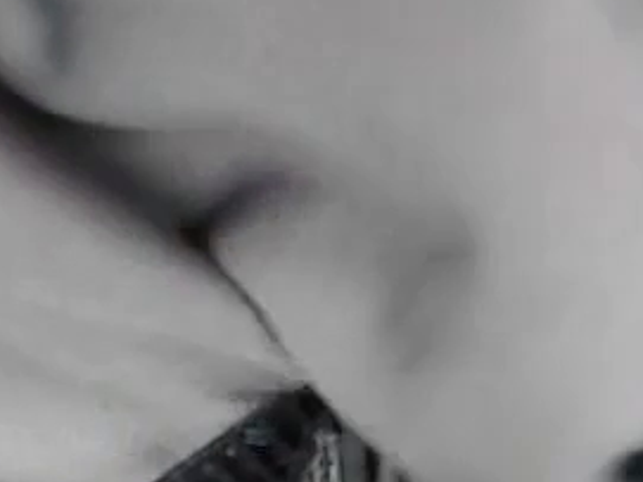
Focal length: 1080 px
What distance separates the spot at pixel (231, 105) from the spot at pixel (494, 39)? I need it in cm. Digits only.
3.0
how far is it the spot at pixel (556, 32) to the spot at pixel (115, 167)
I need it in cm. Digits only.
5.5
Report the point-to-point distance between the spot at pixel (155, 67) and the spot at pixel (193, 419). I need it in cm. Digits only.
4.8
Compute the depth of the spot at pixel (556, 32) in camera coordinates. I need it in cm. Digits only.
10.6
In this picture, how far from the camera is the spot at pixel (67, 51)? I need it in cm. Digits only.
12.3
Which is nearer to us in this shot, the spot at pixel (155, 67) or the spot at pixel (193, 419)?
spot at pixel (155, 67)
